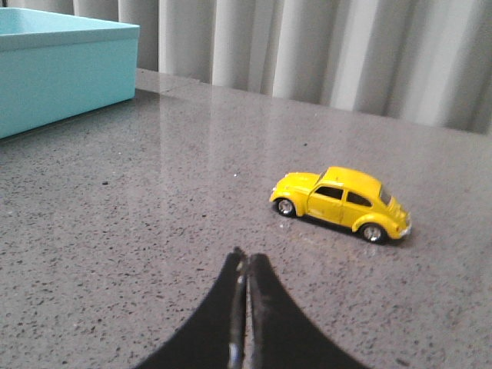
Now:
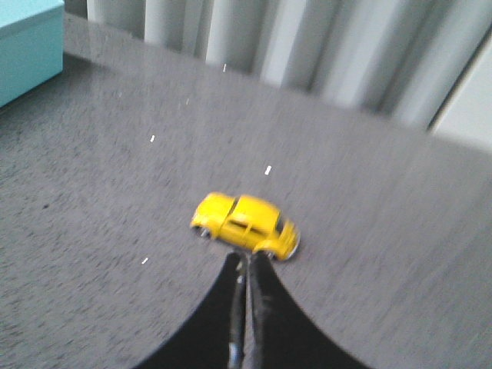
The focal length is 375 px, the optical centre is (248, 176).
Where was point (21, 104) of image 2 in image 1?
[92, 116]
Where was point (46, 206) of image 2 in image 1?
[106, 183]
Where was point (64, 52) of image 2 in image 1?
[137, 87]
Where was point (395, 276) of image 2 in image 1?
out of view
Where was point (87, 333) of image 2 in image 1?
[140, 297]
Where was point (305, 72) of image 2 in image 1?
[379, 97]
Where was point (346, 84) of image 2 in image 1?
[427, 103]
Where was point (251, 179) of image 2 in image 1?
hidden
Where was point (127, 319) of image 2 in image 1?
[194, 286]
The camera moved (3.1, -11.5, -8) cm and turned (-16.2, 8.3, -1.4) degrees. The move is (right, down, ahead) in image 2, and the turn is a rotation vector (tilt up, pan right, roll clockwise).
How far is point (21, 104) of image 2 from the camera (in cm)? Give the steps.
In image 1: (92, 116)
Lens distortion: small
Corrected for the turn = (92, 116) rotated by (16.2, -8.3, 1.4) degrees = (7, -17)
Shift in y = -17 − 104 = -121 px
Pixels from centre = -17 − 176 = -193 px
Depth = (focal length × move down − pixels from centre × move ahead) / shift = (375 × (-11.5) − (-193) × (-8)) / (-121) = (-4312.5 − 1544) / (-121) = -5856.5 / (-121) = 48.4 cm
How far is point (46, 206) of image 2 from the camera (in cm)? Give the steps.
In image 1: (106, 183)
Lens distortion: small
Corrected for the turn = (106, 183) rotated by (16.2, -8.3, 1.4) degrees = (34, 66)
Shift in y = 66 − 206 = -140 px
Pixels from centre = 66 − 176 = -110 px
Depth = (focal length × move down − pixels from centre × move ahead) / shift = (375 × (-11.5) − (-110) × (-8)) / (-140) = (-4312.5 − 880) / (-140) = -5192.5 / (-140) = 37.1 cm
